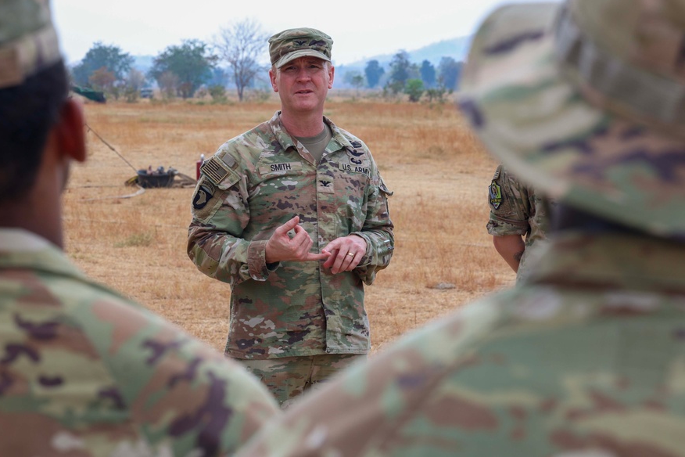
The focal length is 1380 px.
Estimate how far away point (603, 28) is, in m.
2.172
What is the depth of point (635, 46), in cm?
214.9
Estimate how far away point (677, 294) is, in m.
2.134
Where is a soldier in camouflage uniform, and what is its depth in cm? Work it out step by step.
Pixel: (294, 228)
Opposite edges: (285, 404), (294, 31)
Size in the image = sqrt((294 - 285)^2 + (404 - 31)^2) = 373 px
Real size: about 111.0 cm
Distance from the camera = focal length * real size / size in the image = 1380 * 111.0 / 373 = 410.7 cm
